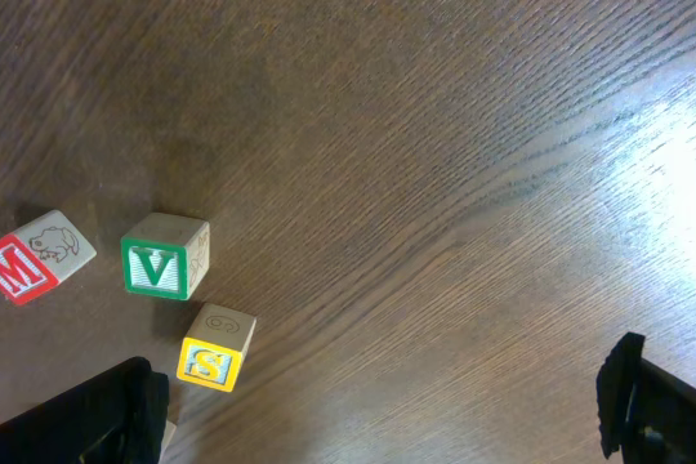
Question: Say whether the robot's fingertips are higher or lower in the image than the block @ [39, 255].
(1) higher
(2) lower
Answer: (2)

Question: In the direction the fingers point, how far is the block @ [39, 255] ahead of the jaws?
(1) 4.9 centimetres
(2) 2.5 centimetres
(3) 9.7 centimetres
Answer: (3)

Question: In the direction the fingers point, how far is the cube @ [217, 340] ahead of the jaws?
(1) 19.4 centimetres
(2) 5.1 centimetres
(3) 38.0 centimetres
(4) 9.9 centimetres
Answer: (4)

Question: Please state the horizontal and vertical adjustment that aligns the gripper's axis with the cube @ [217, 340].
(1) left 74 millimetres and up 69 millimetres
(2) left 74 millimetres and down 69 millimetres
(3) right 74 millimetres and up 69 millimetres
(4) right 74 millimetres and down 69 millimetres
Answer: (2)

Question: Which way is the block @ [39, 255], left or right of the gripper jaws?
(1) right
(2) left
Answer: (2)

